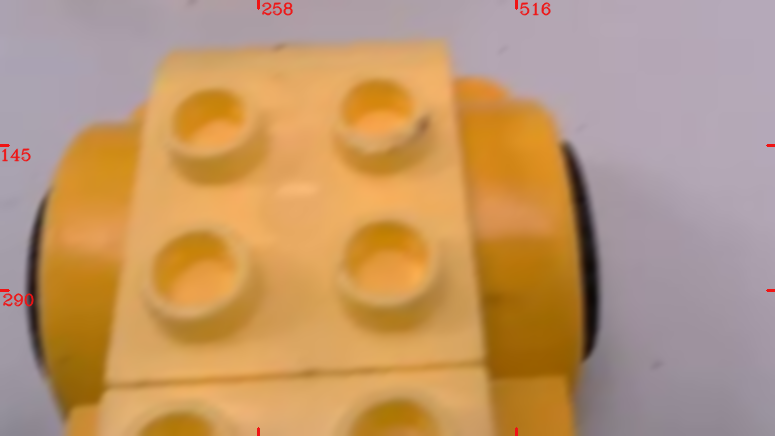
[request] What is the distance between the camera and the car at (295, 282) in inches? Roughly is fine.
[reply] 3in
